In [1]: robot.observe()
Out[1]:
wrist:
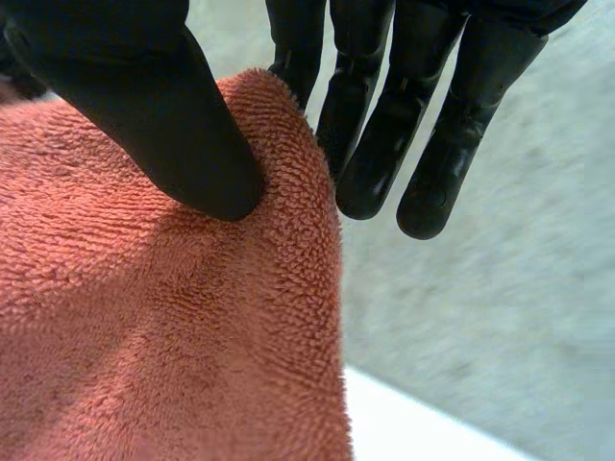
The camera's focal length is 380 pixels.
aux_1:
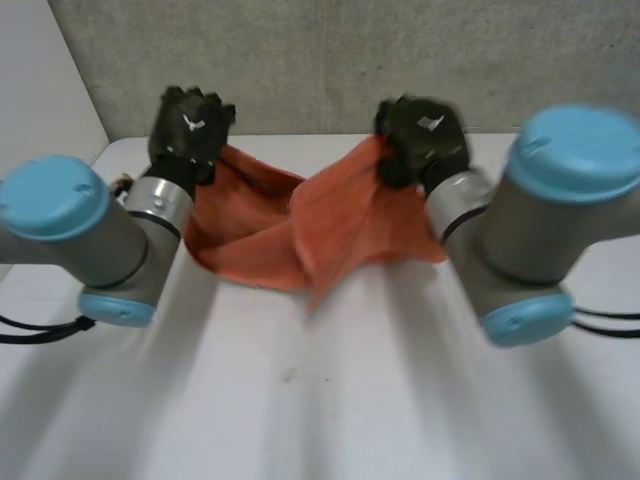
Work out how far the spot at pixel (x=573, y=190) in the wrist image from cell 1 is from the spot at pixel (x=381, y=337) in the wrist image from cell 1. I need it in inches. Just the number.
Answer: 13.5
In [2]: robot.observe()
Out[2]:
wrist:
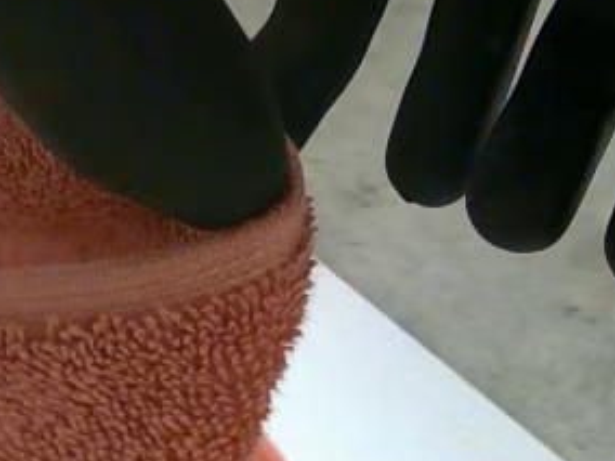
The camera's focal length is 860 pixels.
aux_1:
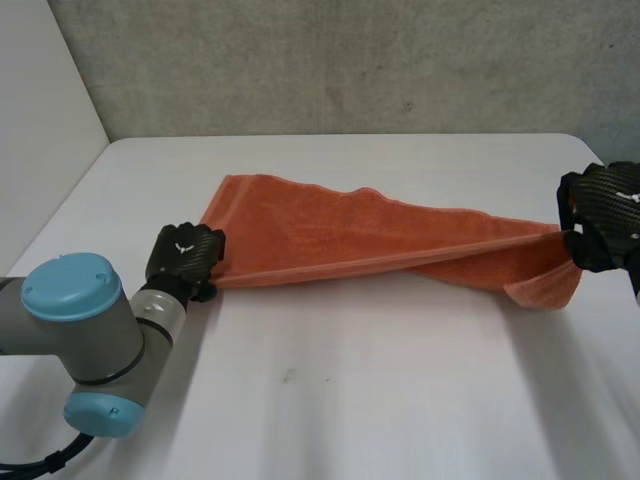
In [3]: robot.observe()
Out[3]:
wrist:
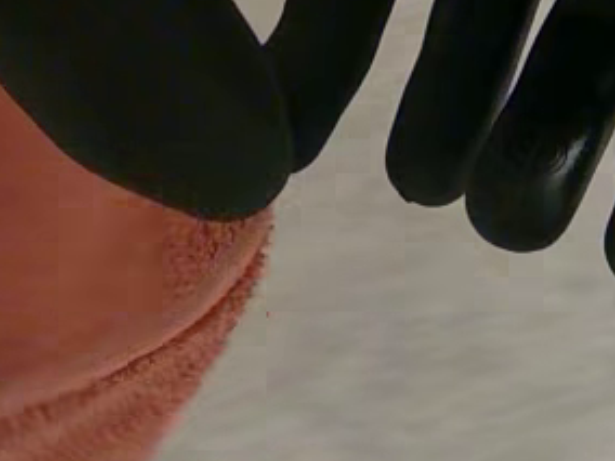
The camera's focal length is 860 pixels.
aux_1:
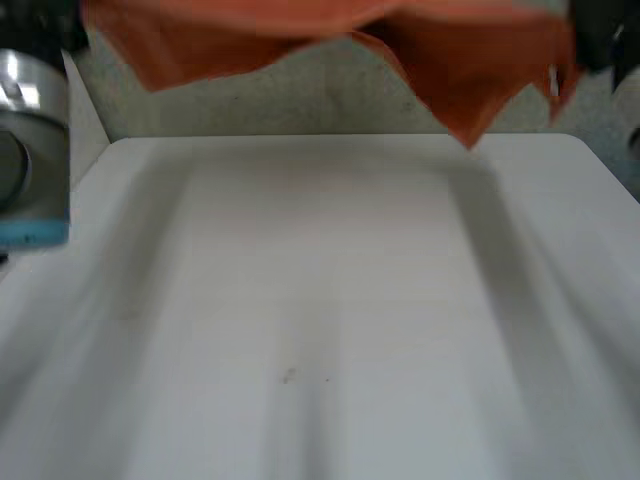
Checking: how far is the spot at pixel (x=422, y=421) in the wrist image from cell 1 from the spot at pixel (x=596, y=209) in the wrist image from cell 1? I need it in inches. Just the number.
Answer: 14.5
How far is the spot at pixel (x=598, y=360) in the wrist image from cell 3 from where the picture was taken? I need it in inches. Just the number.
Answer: 23.4
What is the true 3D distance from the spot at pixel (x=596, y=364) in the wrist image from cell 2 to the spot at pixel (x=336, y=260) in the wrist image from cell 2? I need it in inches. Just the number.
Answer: 9.5
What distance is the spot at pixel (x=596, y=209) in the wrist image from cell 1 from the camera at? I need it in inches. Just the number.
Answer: 19.7
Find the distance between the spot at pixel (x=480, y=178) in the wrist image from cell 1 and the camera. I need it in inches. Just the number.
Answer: 21.9
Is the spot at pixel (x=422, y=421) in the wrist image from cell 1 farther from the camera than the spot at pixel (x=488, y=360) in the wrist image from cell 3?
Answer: no
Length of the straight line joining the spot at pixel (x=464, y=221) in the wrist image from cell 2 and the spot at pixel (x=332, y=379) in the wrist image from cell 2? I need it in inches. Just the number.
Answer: 7.8
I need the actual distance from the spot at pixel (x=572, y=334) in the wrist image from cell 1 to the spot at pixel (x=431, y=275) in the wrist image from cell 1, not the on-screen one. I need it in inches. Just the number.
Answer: 7.7
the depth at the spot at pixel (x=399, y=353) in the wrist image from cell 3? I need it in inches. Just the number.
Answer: 23.6
